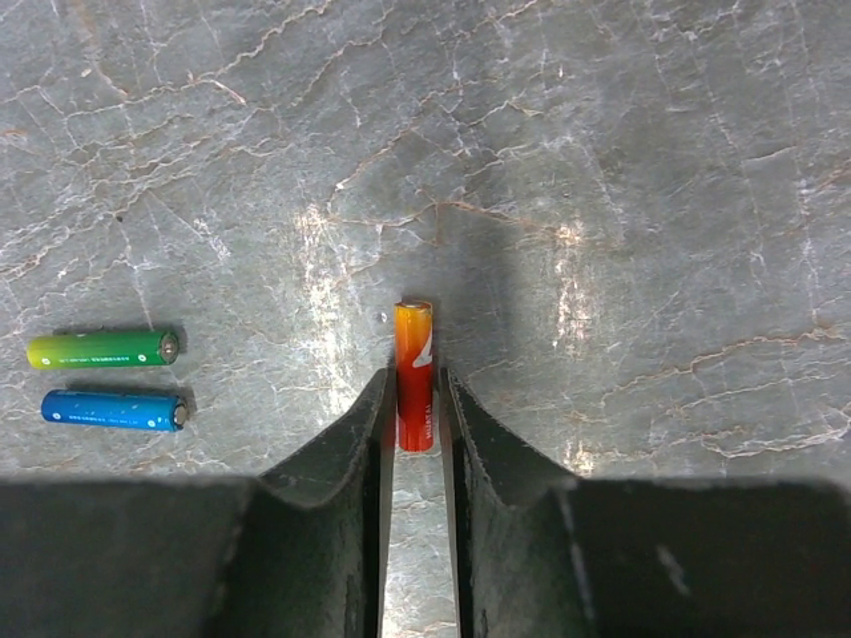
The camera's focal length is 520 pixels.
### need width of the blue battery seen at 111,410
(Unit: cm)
1.0 cm

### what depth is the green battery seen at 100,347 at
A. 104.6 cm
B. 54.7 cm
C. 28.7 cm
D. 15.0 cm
D

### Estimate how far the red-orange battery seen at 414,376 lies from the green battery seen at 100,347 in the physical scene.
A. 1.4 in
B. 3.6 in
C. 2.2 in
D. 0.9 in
B

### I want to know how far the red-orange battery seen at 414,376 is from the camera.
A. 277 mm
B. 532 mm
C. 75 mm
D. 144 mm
D

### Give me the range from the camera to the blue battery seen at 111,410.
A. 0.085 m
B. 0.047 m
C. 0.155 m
C

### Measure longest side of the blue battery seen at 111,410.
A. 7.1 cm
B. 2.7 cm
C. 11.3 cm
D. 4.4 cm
D

